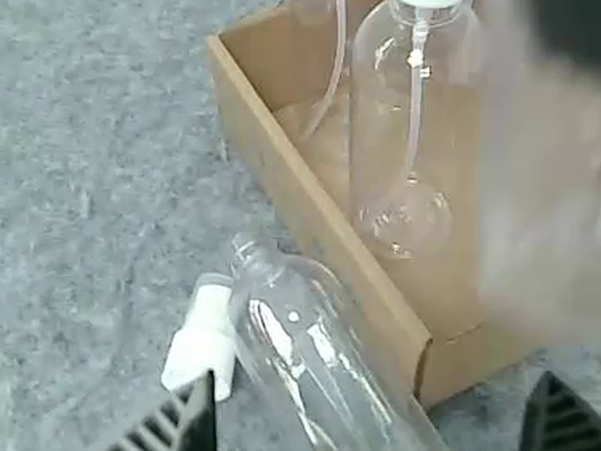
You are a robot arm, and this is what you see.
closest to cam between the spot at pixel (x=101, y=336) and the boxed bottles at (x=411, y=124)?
The nearer one is the boxed bottles at (x=411, y=124).
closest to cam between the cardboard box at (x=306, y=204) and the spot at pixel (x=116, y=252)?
The nearer one is the cardboard box at (x=306, y=204).
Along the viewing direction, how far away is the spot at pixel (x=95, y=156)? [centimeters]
About 30.9 cm.
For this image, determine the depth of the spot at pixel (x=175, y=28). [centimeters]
35.1 cm from the camera.
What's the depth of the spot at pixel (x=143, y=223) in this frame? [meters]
That's 0.286 m.
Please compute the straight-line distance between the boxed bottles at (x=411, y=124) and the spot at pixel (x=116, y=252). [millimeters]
126 mm
